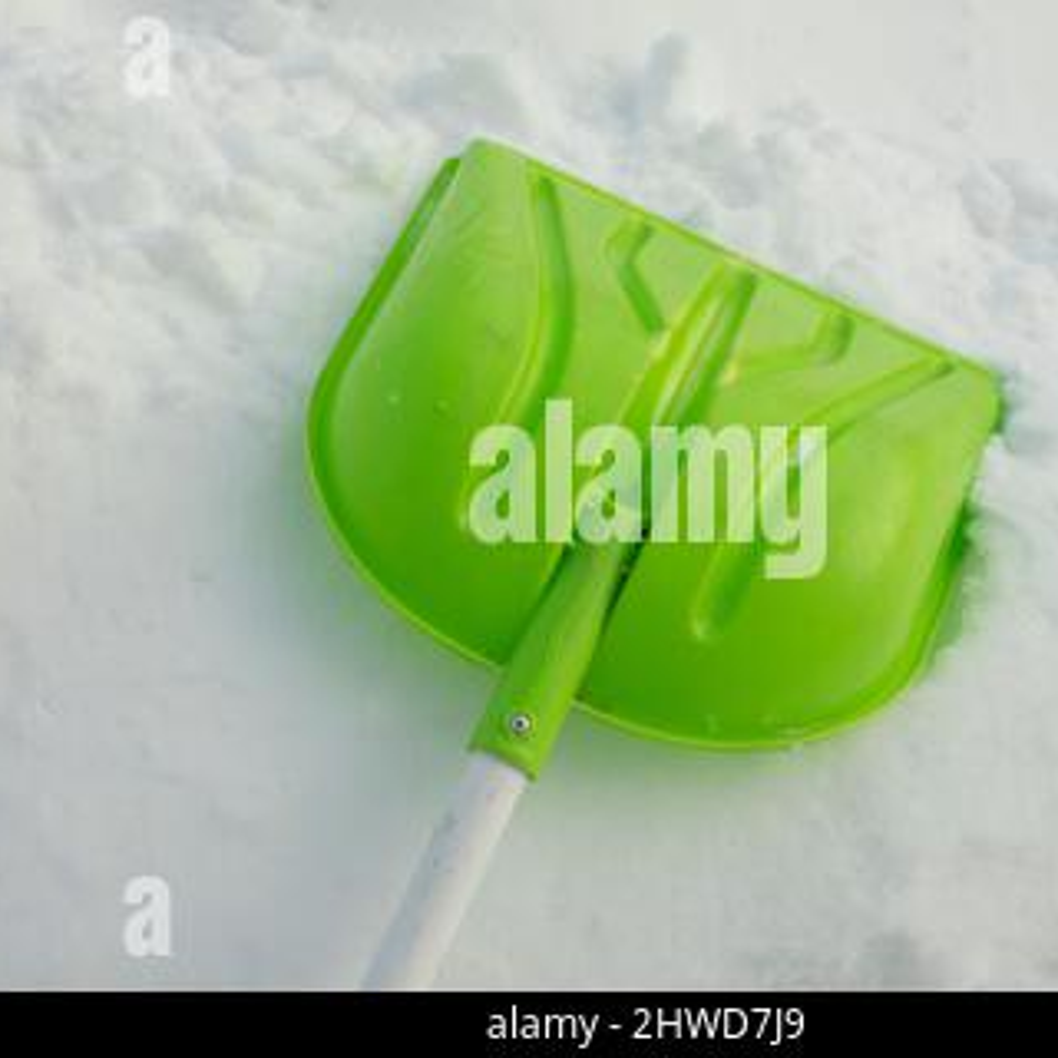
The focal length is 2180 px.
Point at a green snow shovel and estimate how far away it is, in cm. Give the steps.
Location: (646, 553)
Edge pixels: (342, 342), (930, 639)
Apparent size = sqrt((930 - 342)^2 + (639 - 342)^2) = 659 px
Actual size: about 43.8 cm
Depth = focal length * actual size / apparent size = 2180 * 43.8 / 659 = 144.9 cm
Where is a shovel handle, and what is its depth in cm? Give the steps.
Location: (500, 762)
Edge pixels: (395, 986), (613, 543)
Apparent size = sqrt((613 - 395)^2 + (986 - 543)^2) = 494 px
Actual size: about 30.7 cm
Depth = focal length * actual size / apparent size = 2180 * 30.7 / 494 = 135.5 cm
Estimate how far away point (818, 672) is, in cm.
143.3
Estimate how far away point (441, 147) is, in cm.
169.9
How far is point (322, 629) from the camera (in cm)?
147.7
